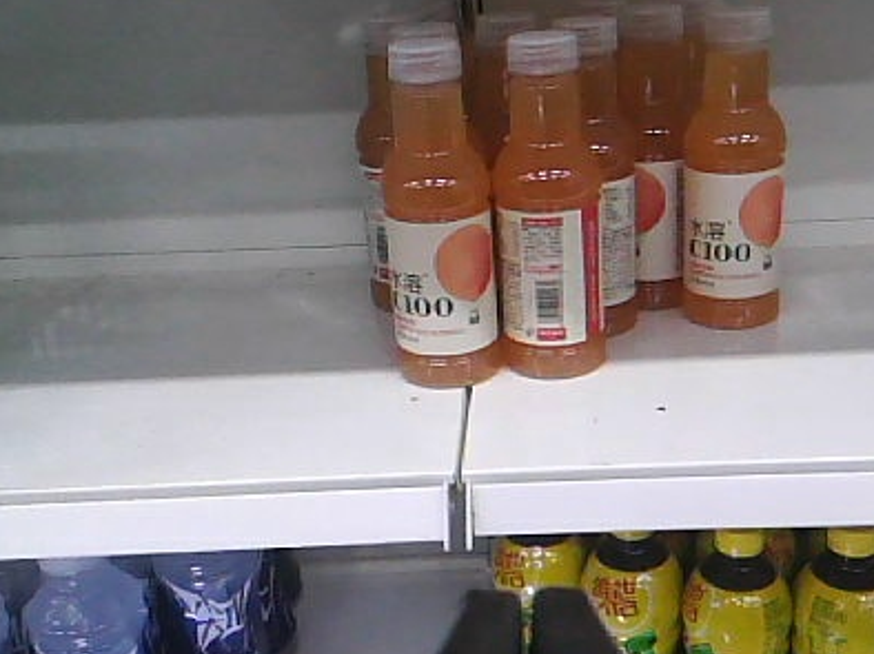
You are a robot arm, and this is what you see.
The length of the orange drink bottles at pixel (551, 209) is about 197 mm.
Width-wise, the orange drink bottles at pixel (551, 209) comes in at 59 mm.
The orange drink bottles at pixel (551, 209) has a depth from the camera of 614 mm.
